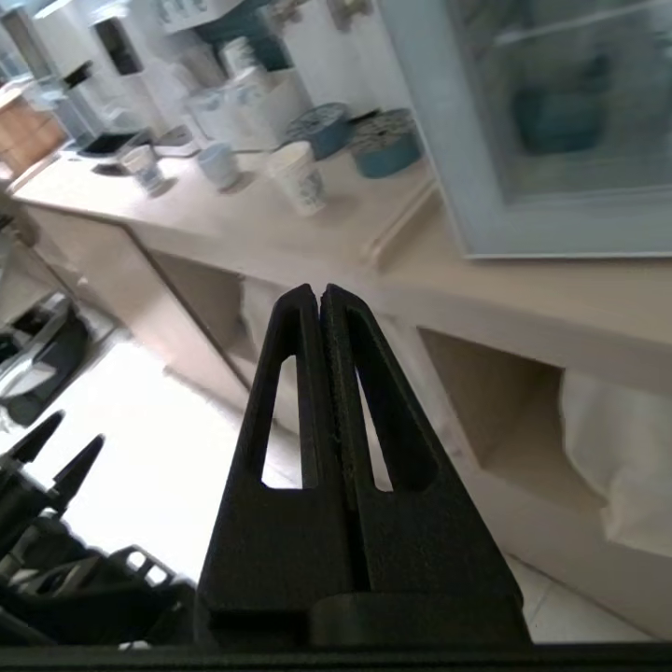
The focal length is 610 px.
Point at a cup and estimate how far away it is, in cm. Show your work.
Location: (296, 176)
Edge pixels: (283, 147), (306, 216)
Size in the image = √((306 − 283)² + (216 − 147)²) = 73 px
Real size ≈ 11.5 cm
Depth = focal length × real size / size in the image = 610 × 11.5 / 73 = 96.1 cm
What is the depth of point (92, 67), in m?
1.561
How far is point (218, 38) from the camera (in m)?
1.343
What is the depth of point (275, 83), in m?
1.224
